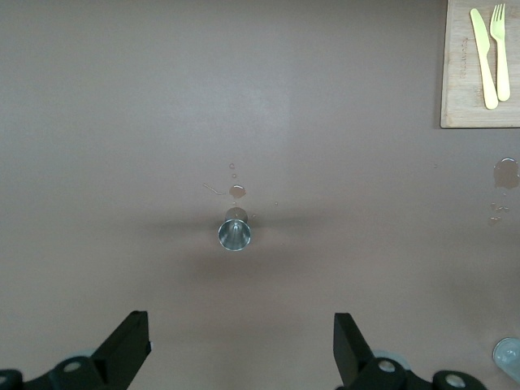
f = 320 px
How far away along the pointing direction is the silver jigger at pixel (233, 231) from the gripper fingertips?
12.4 inches
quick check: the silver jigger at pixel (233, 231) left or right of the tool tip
left
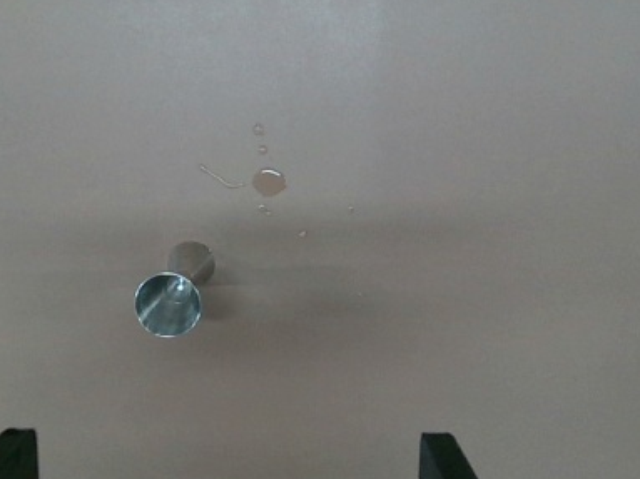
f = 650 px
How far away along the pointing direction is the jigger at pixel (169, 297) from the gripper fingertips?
12.0 inches
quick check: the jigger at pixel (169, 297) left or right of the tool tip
left
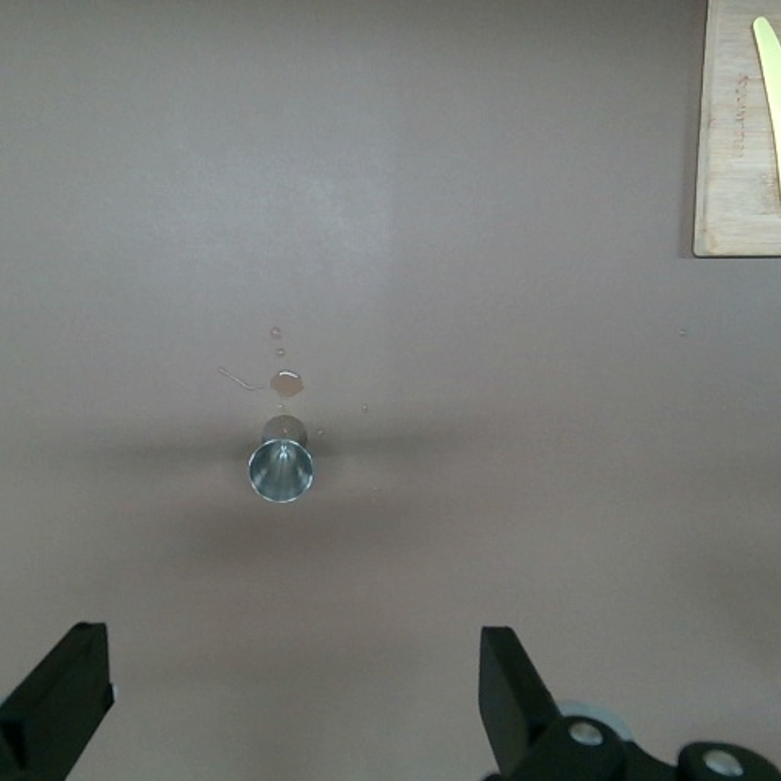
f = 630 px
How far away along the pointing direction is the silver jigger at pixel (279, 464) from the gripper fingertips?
12.5 inches
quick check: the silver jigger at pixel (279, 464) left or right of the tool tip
left
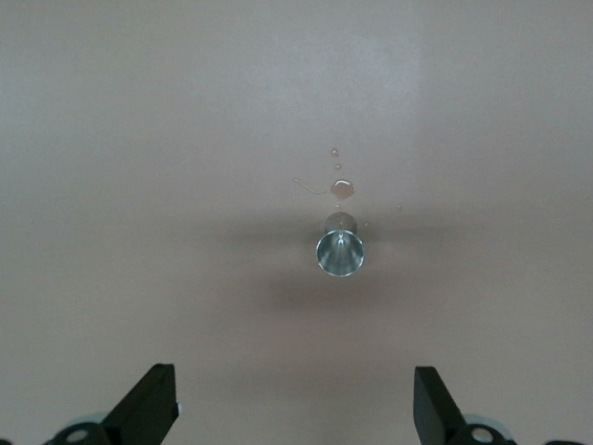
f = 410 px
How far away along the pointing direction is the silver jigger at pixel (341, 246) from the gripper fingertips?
10.0 inches
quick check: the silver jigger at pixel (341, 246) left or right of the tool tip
right
